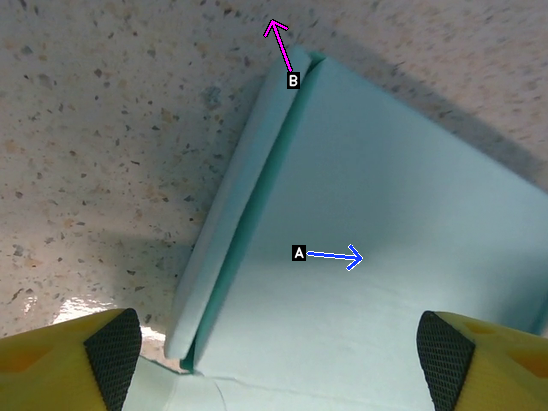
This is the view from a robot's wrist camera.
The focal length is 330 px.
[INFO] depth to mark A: 11.7 cm
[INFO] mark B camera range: 13.0 cm
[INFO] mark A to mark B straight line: 9.6 cm
